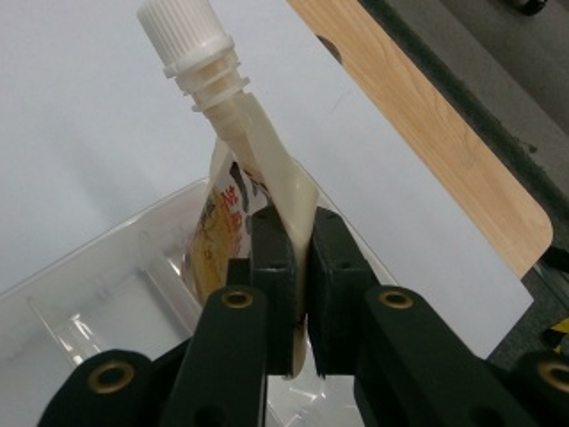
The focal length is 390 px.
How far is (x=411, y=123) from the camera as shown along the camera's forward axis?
1.114ft

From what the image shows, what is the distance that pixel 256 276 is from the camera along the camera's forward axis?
78 millimetres

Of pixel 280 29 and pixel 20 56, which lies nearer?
pixel 20 56

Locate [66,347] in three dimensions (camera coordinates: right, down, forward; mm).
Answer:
(-113, 70, 193)

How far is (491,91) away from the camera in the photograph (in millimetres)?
1284

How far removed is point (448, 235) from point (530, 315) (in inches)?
37.64

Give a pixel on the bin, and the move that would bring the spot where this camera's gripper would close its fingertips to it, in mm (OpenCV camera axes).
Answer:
[16, 338], offset (-136, 57, 72)

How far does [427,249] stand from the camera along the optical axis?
27.9cm

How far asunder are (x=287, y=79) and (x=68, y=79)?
0.499 ft

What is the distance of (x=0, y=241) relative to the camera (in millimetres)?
199

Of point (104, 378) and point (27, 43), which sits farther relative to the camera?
point (27, 43)

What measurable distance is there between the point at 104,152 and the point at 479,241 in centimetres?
27.0

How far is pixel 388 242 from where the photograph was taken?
0.889 feet

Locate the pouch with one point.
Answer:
[265,168]

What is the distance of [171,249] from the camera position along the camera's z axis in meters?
0.223

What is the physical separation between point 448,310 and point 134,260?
20.6cm

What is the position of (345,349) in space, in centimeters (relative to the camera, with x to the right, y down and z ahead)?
(1.2, 2.7, 7.8)

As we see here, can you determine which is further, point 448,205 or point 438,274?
point 448,205

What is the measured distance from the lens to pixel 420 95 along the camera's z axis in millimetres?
355
